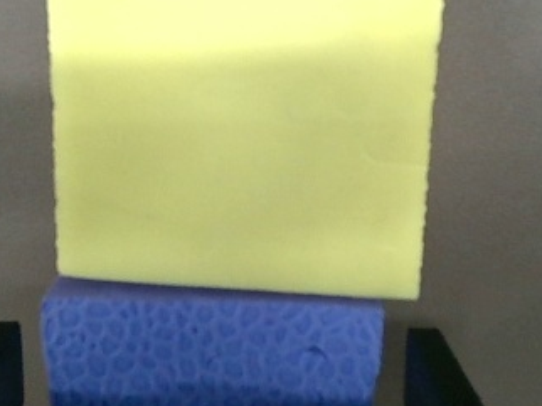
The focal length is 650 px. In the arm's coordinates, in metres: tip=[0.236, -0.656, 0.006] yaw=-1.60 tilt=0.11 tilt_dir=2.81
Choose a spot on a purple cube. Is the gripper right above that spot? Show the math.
Purple cube: pixel (211, 393)
Where the gripper would land: (215, 360)
Offset right in the image ≈ 0.003 m
Offset up in the image ≈ 0.016 m (measured parallel to the ground, though from here the point appears below the landing spot)
Image right, in the arm's axes = (cos(yaw), sin(yaw)) = (cos(-1.60), sin(-1.60)) = (-0.029, -1.000)
Image up, in the arm's axes = (-sin(yaw), cos(yaw)) = (1.000, -0.029)
Move = offset right × image right + offset up × image up = 0.003 × (-0.029, -1.000) + 0.016 × (1.000, -0.029) = (0.016, -0.003) m
Target = tip + move = (0.236, -0.656) + (0.016, -0.003) = (0.252, -0.659) m
Length of the move = √(0.016² + (-0.003)²) = 0.016 m
Lined up (within 0.02 m)? 0.016 < 0.02, so yes
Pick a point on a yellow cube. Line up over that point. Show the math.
Yellow cube: pixel (248, 115)
Where the gripper would land: (215, 360)
Offset right in the image ≈ 0.011 m
Offset up in the image ≈ 0.070 m
Image right, in the arm's axes = (cos(yaw), sin(yaw)) = (cos(-1.60), sin(-1.60)) = (-0.029, -1.000)
Image up, in the arm's axes = (-sin(yaw), cos(yaw)) = (1.000, -0.029)
Move = offset right × image right + offset up × image up = 0.011 × (-0.029, -1.000) + 0.070 × (1.000, -0.029) = (0.070, -0.013) m
Target = tip + move = (0.236, -0.656) + (0.070, -0.013) = (0.306, -0.669) m
Length of the move = √(0.070² + (-0.013)²) = 0.071 m
Already lined up (within 0.02 m)? 0.071 ≥ 0.02, so no
